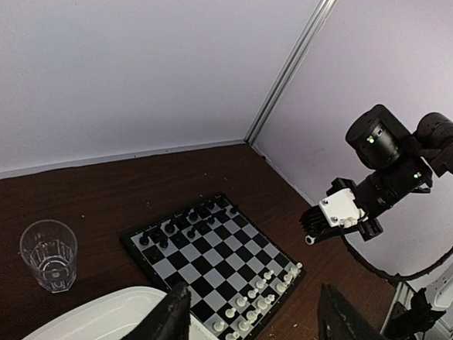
[request] Before approaching the white pawn at (231, 312), how far must I move horizontally and vertically to be lined up? A rough figure will do. Write numbers in words.
[reply] Left: four centimetres, then down: twenty-nine centimetres
[request] Along the tool's pointing axis, how far past the tip is the white pawn at (231, 312)? A rough figure will do. Write numbers in words.
[reply] Eighteen centimetres
[request] Looking at this frame, should the TCP go left to align with the board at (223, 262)?
[reply] Yes
[request] Is the board beyond where the jaws end up after a 12 centimetres advance along their pointing direction?
[reply] Yes
